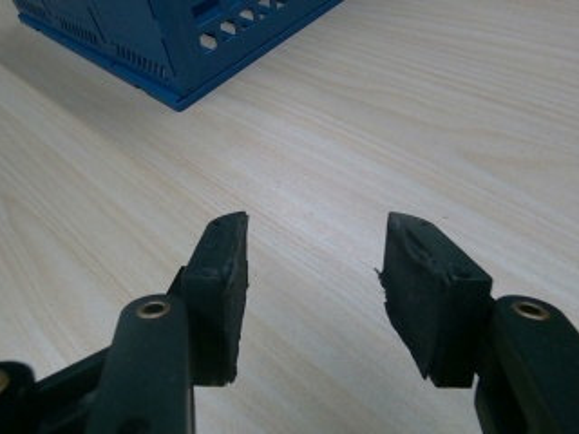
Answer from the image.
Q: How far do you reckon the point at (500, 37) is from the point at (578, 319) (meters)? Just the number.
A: 0.207
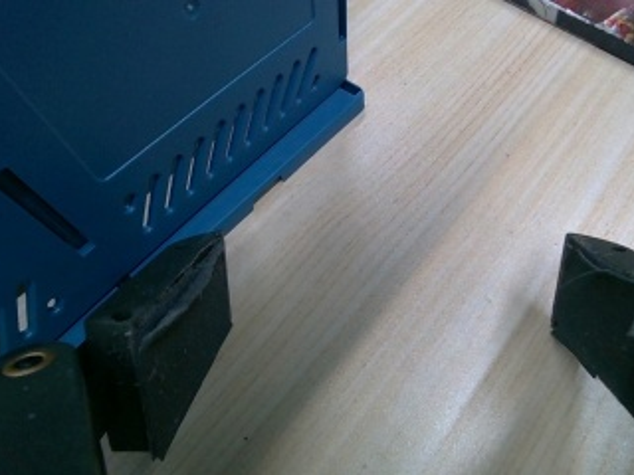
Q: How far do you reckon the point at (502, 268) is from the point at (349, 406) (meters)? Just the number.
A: 0.051
